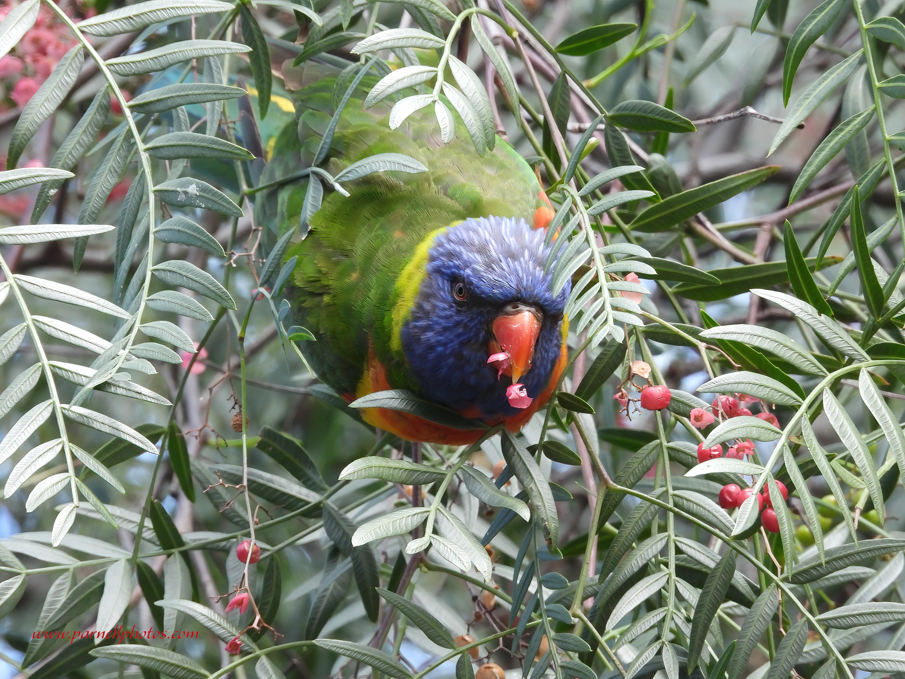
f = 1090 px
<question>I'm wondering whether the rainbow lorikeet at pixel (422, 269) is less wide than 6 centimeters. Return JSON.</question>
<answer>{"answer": false}</answer>
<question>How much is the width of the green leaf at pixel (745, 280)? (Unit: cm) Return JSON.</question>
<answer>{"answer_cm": 0.6}</answer>
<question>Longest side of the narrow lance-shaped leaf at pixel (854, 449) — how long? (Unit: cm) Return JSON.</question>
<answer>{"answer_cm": 2.6}</answer>
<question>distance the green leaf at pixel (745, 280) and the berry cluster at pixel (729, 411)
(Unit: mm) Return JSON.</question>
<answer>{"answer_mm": 49}</answer>
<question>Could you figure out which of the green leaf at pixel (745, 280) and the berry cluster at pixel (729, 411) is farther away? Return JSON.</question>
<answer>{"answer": "green leaf"}</answer>
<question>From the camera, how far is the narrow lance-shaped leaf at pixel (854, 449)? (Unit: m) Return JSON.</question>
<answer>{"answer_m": 0.207}</answer>
